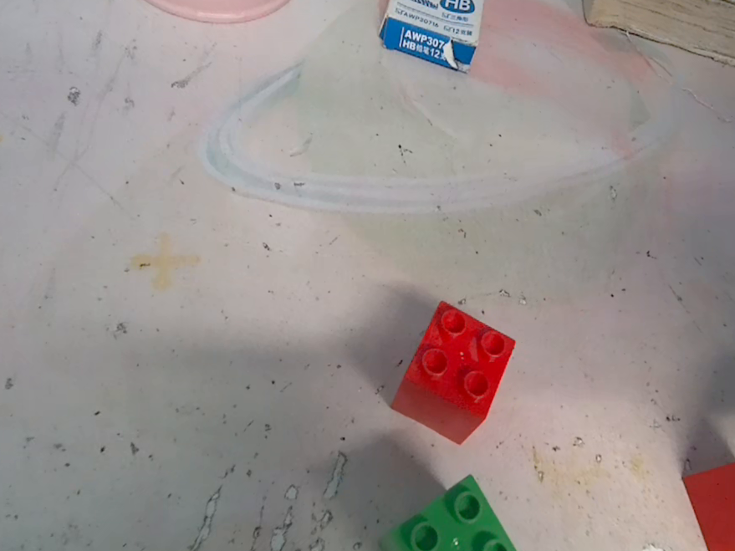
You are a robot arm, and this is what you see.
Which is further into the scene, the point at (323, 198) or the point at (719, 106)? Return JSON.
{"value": "point at (719, 106)"}
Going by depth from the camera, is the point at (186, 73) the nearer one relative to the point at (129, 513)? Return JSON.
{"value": false}
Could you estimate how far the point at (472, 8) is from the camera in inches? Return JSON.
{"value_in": 12.0}
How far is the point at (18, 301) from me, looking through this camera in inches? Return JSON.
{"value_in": 9.4}
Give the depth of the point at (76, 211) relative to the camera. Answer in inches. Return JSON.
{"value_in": 10.1}
